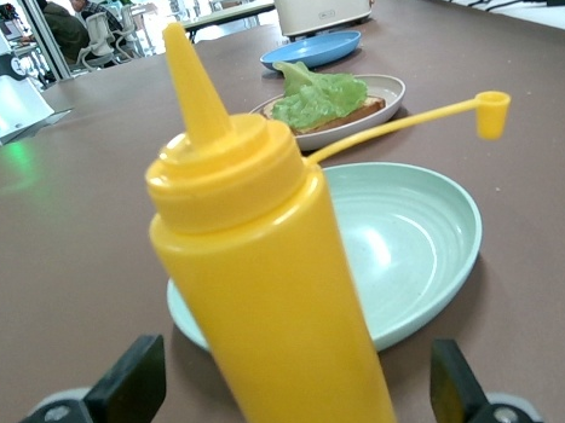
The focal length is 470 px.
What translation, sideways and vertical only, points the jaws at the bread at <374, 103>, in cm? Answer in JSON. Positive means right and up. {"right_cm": 6.0, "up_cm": 10.2}
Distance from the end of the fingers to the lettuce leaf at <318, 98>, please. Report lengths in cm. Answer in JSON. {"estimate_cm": 38.8}
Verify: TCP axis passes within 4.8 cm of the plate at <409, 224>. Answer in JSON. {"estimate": false}
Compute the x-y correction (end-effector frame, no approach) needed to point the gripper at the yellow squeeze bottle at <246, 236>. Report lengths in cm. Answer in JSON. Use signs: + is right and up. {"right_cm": -0.9, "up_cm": 5.4}
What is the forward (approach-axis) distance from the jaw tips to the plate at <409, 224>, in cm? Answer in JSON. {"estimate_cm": 15.6}
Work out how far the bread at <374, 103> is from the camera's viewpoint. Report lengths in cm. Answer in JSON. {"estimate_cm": 52.7}
